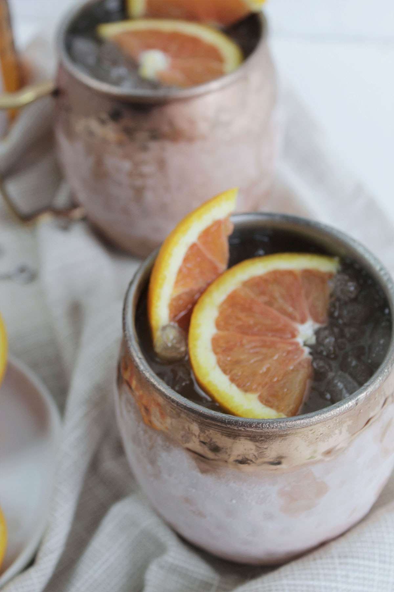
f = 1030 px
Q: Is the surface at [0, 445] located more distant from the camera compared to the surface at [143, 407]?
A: yes
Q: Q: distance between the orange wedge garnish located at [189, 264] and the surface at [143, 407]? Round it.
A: 0.05 m
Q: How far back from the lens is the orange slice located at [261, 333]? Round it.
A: 0.31 m
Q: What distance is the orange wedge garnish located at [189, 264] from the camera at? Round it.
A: 0.32 m
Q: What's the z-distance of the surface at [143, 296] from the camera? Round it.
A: 0.32 m
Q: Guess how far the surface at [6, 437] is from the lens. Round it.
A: 0.36 m
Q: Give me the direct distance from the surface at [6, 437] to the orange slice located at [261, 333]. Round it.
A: 0.11 m
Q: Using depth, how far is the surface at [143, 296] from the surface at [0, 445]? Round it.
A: 0.08 m
